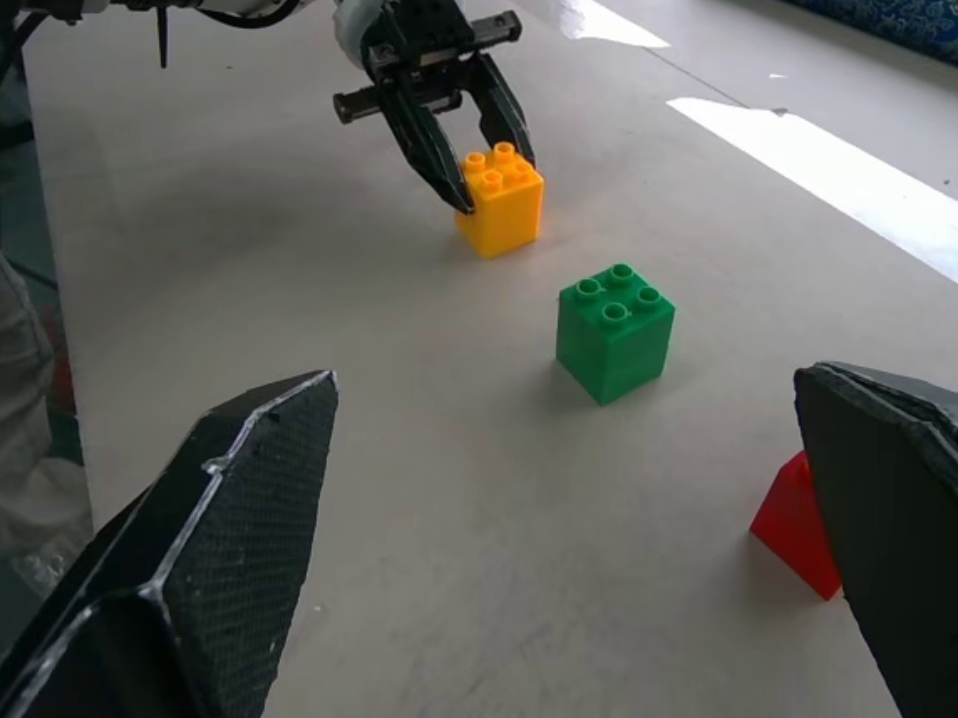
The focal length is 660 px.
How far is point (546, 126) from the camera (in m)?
0.382
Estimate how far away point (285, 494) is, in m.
0.080
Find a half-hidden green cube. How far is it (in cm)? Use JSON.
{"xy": [615, 320], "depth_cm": 22.1}
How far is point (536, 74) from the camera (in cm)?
42.9
